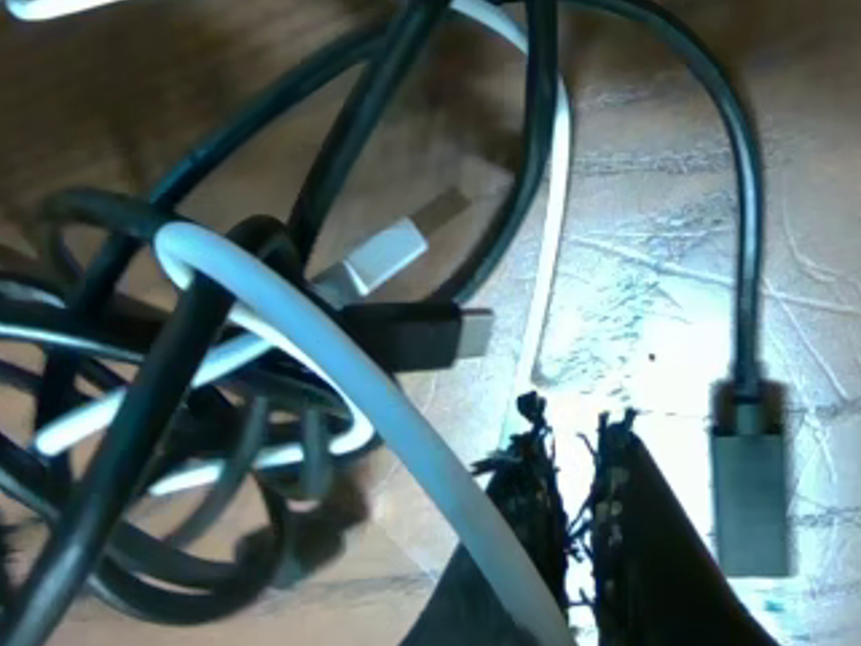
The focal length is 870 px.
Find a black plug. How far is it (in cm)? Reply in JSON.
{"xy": [752, 448], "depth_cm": 16.6}
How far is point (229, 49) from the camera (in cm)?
16.7
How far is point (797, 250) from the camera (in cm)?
15.6
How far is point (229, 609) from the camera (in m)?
0.19
